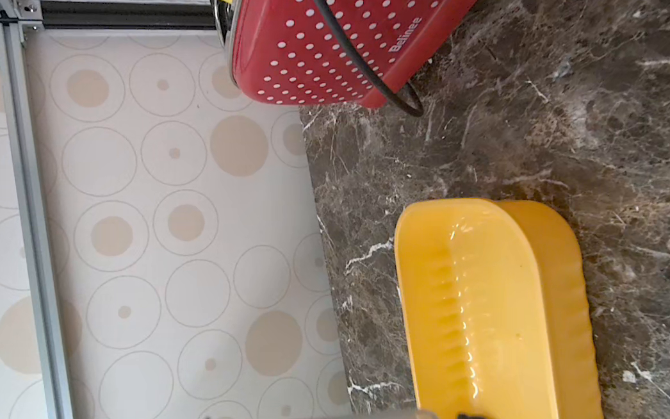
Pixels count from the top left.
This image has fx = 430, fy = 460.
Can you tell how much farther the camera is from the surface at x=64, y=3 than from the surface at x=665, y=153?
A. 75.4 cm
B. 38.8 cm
B
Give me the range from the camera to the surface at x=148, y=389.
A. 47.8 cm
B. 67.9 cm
B
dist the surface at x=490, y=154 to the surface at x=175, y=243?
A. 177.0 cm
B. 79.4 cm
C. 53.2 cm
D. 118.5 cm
C
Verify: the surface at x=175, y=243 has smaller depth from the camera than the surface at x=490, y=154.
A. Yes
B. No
B
